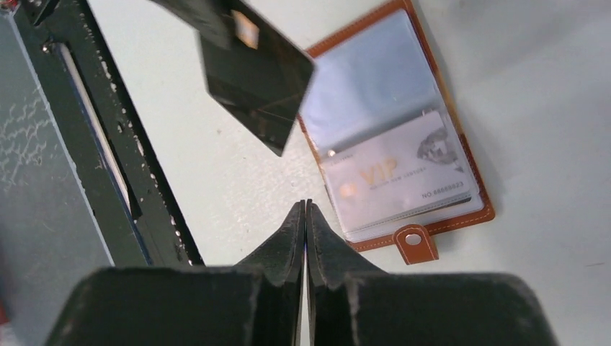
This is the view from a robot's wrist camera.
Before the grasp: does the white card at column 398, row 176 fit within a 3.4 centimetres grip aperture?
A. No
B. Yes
A
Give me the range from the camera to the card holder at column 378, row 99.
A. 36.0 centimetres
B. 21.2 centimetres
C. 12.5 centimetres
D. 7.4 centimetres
B
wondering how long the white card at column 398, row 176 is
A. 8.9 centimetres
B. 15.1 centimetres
A
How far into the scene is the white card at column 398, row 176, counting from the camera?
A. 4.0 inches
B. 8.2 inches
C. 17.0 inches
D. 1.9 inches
B
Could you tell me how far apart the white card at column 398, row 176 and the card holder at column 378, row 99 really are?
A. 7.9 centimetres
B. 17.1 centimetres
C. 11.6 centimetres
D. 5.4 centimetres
D
